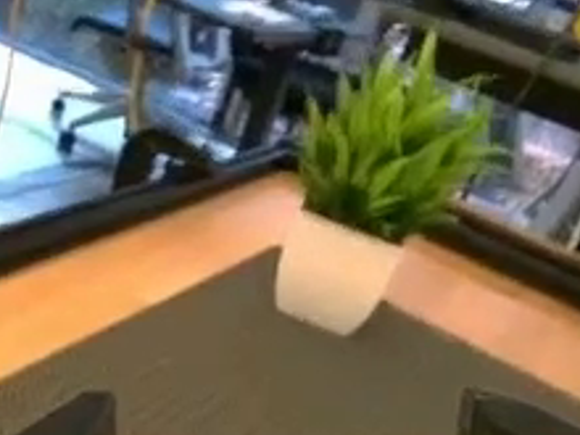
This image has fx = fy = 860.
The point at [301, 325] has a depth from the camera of 527 millimeters.
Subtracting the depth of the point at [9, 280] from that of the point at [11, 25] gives 3114 millimeters.
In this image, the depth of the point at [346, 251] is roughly 509 millimeters.
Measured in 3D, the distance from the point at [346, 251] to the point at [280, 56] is 1906 millimeters.
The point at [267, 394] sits 438 millimeters from the camera.
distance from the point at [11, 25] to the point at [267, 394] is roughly 3459 millimeters
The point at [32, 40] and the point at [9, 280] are 3468 millimeters apart.
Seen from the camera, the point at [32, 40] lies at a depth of 3679 millimeters.
